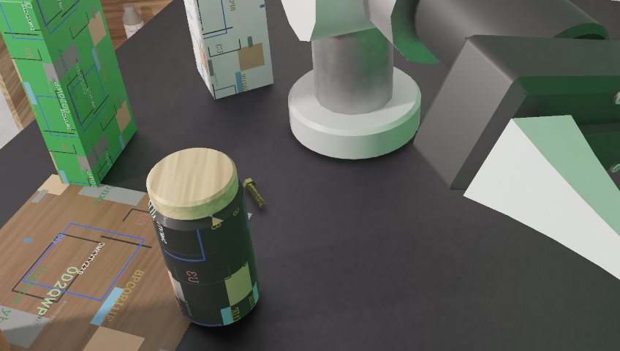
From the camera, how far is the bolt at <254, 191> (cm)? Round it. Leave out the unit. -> 59
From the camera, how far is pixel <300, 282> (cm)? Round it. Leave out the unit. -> 52
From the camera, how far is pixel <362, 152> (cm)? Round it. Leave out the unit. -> 62
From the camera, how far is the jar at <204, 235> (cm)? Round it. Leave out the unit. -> 42
